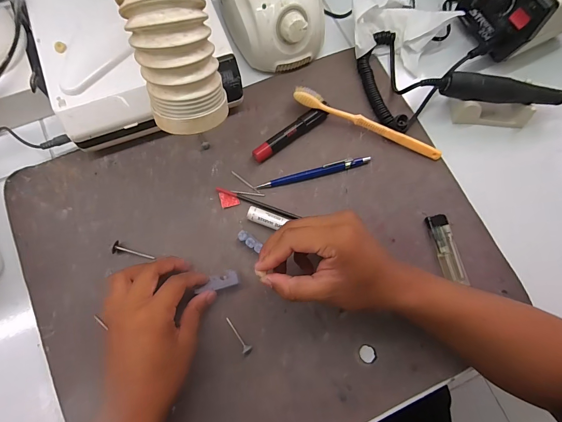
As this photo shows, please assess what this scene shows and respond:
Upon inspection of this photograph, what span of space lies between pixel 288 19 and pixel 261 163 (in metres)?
0.156

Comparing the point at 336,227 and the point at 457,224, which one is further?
the point at 457,224

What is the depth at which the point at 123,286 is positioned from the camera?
0.265 metres

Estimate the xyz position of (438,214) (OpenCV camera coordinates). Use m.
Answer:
(0.179, 0.005, 0.365)

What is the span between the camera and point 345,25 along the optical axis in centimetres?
44.2

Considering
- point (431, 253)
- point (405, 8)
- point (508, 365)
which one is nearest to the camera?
point (508, 365)

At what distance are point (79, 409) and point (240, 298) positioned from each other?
18.5 centimetres

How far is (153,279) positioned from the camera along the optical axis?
0.273m

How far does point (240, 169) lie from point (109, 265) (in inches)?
7.10

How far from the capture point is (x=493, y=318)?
265mm

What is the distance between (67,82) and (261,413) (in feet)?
1.256

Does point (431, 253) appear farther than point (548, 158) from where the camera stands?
No

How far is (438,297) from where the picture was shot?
27.3 cm

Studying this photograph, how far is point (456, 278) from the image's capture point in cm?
33.9

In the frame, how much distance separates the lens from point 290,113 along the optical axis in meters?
0.392

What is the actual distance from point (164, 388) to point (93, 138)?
0.260 metres

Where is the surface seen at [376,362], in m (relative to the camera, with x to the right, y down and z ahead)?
(0.098, 0.157, 0.314)

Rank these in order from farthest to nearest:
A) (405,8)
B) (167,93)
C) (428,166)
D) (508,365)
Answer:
(405,8)
(428,166)
(508,365)
(167,93)

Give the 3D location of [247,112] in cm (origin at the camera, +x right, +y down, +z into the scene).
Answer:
(-4.2, -12.0, 38.9)

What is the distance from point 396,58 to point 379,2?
6.9 cm

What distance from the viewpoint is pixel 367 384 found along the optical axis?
1.003ft

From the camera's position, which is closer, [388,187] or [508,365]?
[508,365]

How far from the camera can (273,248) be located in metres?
0.258
